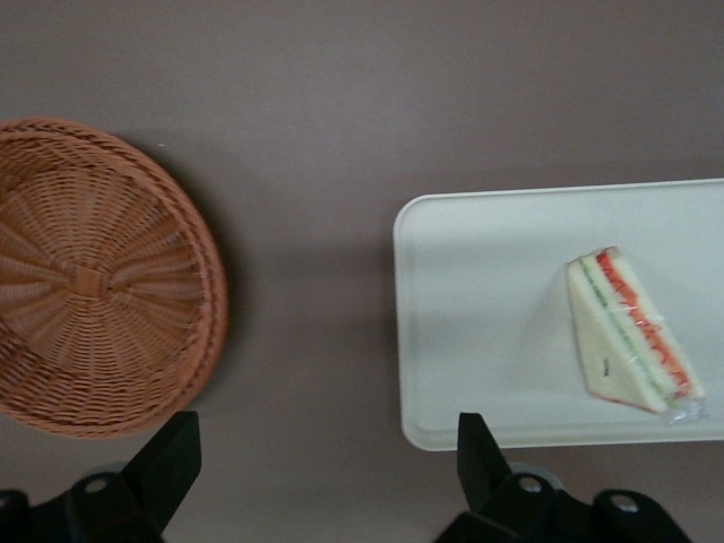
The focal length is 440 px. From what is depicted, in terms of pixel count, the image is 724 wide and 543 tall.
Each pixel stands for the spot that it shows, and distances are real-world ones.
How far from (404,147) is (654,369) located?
0.276 metres

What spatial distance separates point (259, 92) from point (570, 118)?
0.278 metres

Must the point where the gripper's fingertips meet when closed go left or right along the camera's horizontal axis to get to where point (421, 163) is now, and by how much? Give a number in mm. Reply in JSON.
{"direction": "right", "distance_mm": 64}

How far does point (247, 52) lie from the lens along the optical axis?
0.384 meters

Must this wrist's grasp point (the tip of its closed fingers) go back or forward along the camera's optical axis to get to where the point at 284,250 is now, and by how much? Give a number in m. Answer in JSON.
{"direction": "forward", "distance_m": 0.260}

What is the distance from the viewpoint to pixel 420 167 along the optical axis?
0.402 m

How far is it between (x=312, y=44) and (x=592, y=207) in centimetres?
29.1

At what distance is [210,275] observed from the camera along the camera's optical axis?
37.3 centimetres

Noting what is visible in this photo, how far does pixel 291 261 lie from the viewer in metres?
0.426

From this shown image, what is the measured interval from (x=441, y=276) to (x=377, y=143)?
13.9cm

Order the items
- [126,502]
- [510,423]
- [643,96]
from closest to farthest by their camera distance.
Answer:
[126,502], [643,96], [510,423]

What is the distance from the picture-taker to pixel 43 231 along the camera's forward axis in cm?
41.7

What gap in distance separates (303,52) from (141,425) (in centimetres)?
37.2

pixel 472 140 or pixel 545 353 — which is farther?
pixel 545 353

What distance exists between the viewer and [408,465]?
0.475 metres

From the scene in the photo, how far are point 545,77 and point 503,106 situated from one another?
0.042 m

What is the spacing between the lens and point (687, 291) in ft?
1.373

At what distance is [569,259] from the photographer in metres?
0.416

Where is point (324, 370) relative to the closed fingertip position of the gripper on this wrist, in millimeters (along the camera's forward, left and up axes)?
(289, 30, -43)

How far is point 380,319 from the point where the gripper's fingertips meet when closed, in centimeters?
27.5

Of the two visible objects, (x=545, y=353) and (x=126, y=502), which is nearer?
(x=126, y=502)

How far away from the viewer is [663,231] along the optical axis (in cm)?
40.6

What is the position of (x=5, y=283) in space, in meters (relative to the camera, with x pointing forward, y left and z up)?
(0.430, 0.355, -0.006)

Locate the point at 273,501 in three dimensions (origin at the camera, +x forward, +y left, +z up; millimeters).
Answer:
(493, 104, -253)

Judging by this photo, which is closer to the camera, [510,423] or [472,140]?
[472,140]

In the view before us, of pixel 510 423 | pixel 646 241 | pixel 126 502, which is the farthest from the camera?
pixel 510 423

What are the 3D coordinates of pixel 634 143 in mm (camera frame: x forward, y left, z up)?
(390, -240, 120)
